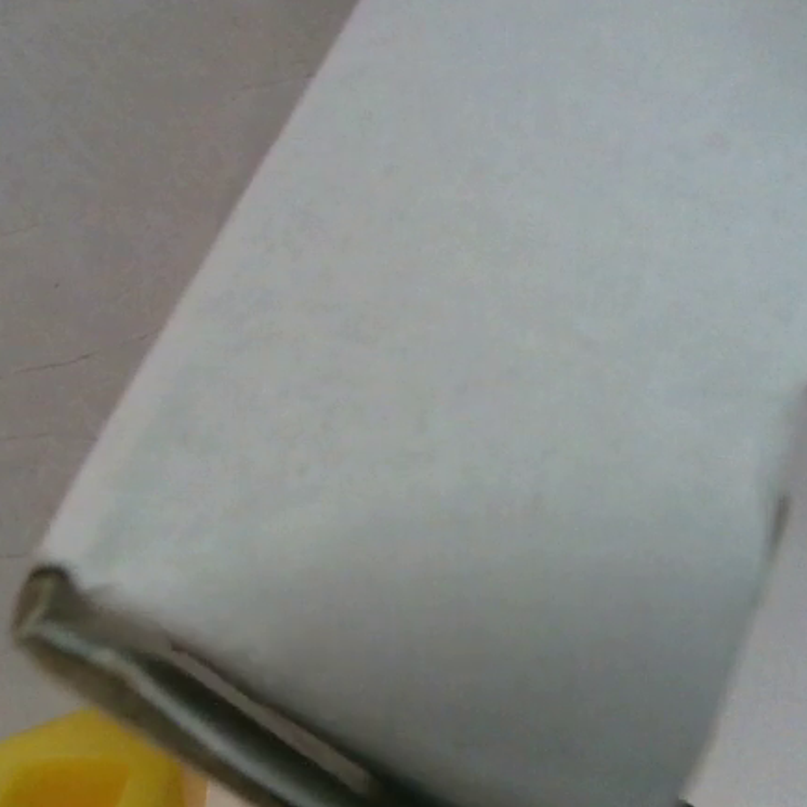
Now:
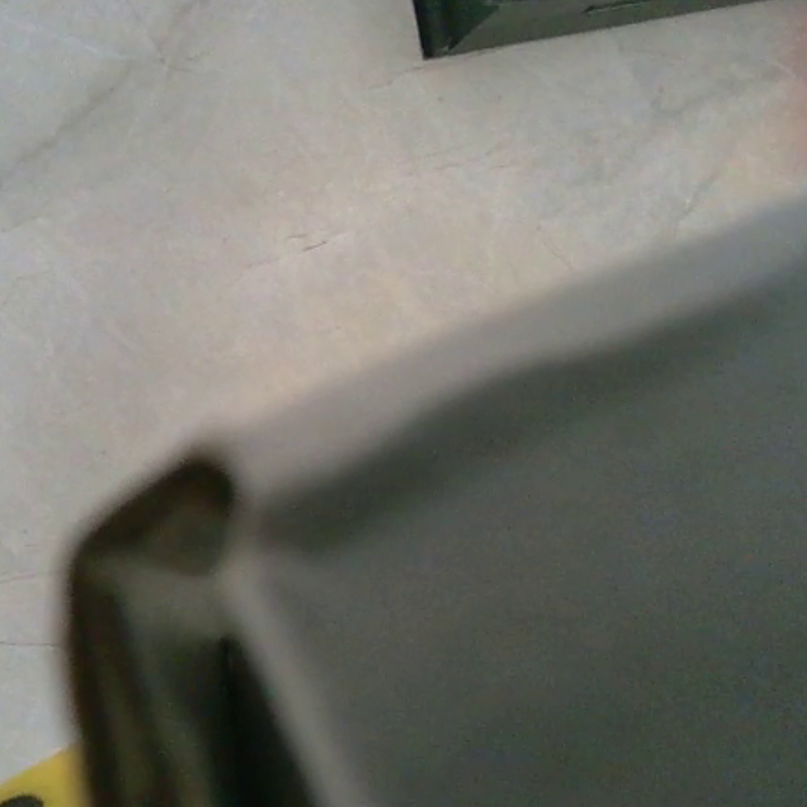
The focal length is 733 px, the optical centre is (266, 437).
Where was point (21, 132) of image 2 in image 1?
out of view
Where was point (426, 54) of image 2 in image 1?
out of view
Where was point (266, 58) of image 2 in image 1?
out of view
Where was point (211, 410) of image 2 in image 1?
[201, 239]
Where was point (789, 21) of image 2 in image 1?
out of view
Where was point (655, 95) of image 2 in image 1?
out of view
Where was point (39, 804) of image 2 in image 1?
on the gripper
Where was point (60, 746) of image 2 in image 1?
out of view
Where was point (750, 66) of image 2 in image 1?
out of view
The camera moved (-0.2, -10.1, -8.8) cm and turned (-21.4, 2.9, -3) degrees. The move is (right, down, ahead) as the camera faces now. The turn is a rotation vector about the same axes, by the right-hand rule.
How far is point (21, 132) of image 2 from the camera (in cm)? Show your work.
In image 1: out of view, so can't triangulate
Estimated depth ≈ 21.1 cm
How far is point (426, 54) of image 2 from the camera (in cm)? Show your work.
In image 1: out of view, so can't triangulate
Estimated depth ≈ 23.3 cm
